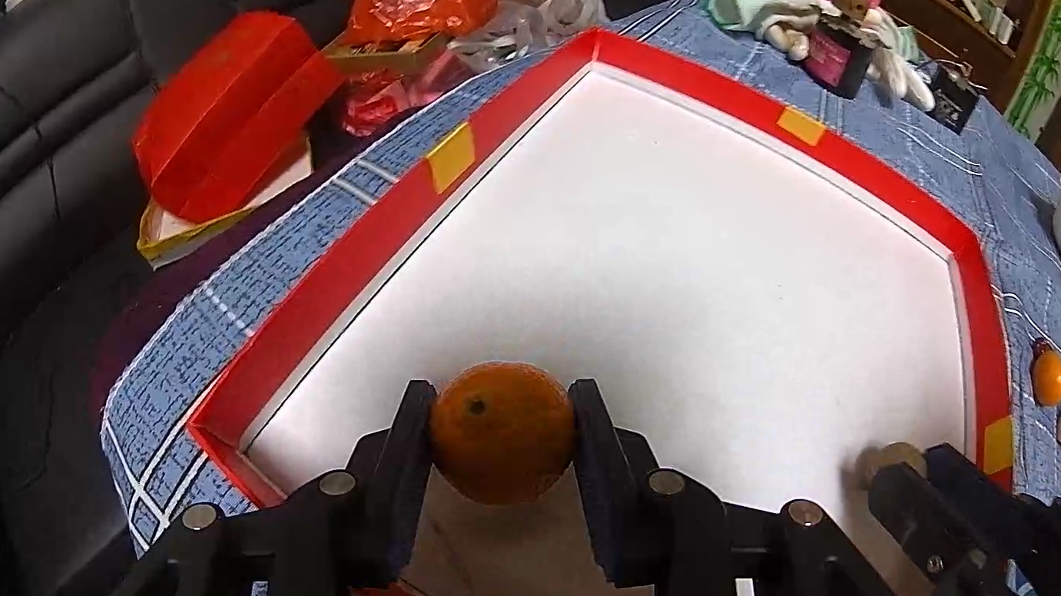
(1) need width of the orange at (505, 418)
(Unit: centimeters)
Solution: 3.2
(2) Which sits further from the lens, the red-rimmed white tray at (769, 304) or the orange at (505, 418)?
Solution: red-rimmed white tray
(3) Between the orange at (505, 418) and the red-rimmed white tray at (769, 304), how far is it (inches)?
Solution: 4.7
